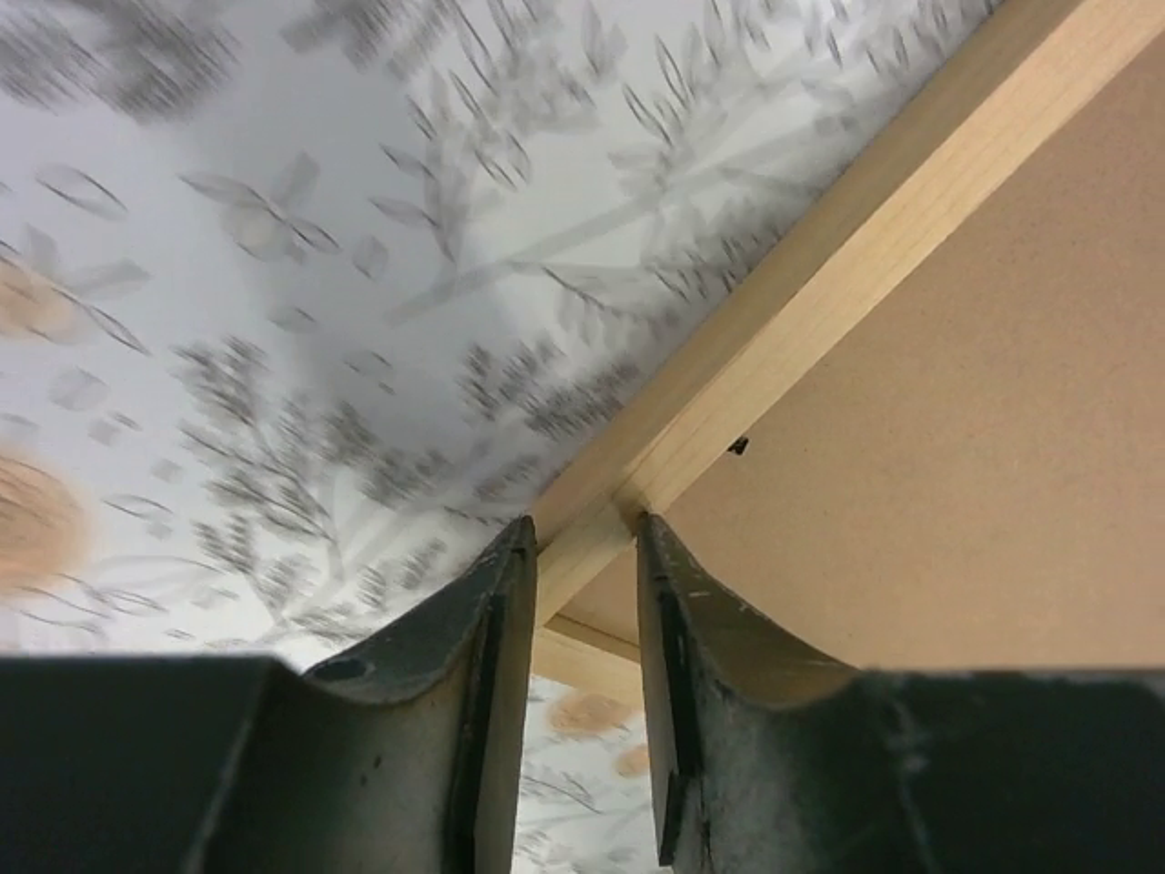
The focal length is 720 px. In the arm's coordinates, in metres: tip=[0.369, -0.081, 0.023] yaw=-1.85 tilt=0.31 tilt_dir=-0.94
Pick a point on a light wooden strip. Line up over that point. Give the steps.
Light wooden strip: at (1042, 59)
Spot straight below the gripper: (583, 533)
Error right in the image ~ 0.074 m
Error up in the image ~ 0.087 m
Image right, in the arm's axes = (cos(yaw), sin(yaw)) = (cos(-1.85), sin(-1.85)) = (-0.276, -0.961)
Image up, in the arm's axes = (-sin(yaw), cos(yaw)) = (0.961, -0.276)
Move = error right * image right + error up * image up = 0.074 * (-0.276, -0.961) + 0.087 * (0.961, -0.276) = (0.063, -0.095) m
Goal = tip + move = (0.369, -0.081) + (0.063, -0.095) = (0.432, -0.176) m
Length of the move = sqrt(0.063**2 + (-0.095)**2) = 0.114 m
Lined up before moving (within 0.02 m)? 0.114 >= 0.02, so no
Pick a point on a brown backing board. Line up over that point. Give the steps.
Brown backing board: at (943, 501)
Spot straight below the gripper: (583, 533)
Error right in the image ~ 0.095 m
Error up in the image ~ -0.015 m, ignoring height (the point only appears above the landing spot because of the viewpoint)
Image right, in the arm's axes = (cos(yaw), sin(yaw)) = (cos(-1.85), sin(-1.85)) = (-0.276, -0.961)
Image up, in the arm's axes = (-sin(yaw), cos(yaw)) = (0.961, -0.276)
Move = error right * image right + error up * image up = 0.095 * (-0.276, -0.961) + (-0.015) * (0.961, -0.276) = (-0.041, -0.087) m
Goal = tip + move = (0.369, -0.081) + (-0.041, -0.087) = (0.328, -0.168) m
Length of the move = sqrt((-0.041)**2 + (-0.087)**2) = 0.096 m
Lined up before moving (within 0.02 m)? 0.096 >= 0.02, so no
